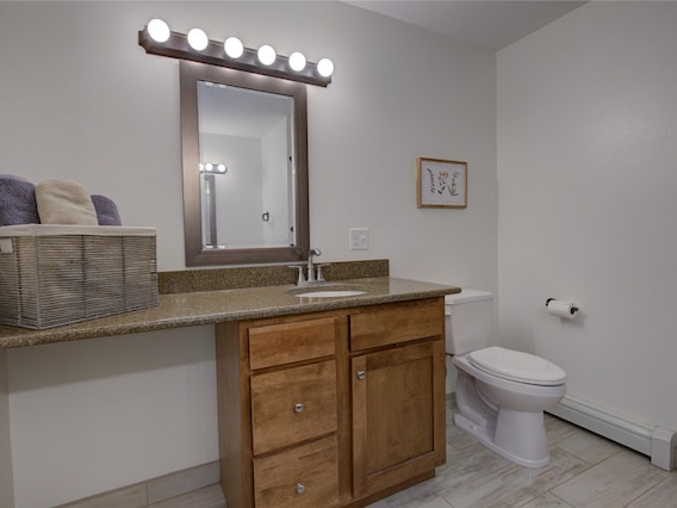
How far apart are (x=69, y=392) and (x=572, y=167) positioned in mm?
2647

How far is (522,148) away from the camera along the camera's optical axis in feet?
7.46

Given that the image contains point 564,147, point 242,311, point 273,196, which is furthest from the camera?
point 564,147

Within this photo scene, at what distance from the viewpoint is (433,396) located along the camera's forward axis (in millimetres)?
1493

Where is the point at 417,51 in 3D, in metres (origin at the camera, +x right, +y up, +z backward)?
(0.46, 1.18, -2.06)

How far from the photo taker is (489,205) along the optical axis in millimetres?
2403

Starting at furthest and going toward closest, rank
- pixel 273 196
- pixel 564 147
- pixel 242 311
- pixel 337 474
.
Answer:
pixel 564 147
pixel 273 196
pixel 337 474
pixel 242 311

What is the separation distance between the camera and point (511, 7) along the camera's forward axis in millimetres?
1921

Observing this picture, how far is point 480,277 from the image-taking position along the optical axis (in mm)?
2375

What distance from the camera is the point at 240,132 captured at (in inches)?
62.5

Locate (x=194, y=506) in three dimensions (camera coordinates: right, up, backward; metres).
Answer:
(-0.59, -1.03, -1.41)

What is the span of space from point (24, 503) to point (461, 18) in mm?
2962

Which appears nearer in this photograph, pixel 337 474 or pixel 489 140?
pixel 337 474

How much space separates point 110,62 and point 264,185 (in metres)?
0.74

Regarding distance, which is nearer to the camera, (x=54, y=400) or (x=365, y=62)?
(x=54, y=400)

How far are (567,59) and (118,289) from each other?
8.23 feet

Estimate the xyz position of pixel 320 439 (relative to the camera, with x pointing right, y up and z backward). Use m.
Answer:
(-0.07, -0.65, -1.23)

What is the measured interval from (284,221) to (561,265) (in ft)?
5.36

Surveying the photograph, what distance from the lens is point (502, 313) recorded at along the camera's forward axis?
2445 mm

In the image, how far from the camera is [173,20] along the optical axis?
4.68 feet

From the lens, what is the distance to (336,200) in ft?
5.96

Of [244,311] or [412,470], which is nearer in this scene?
[244,311]

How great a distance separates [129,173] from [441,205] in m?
1.66
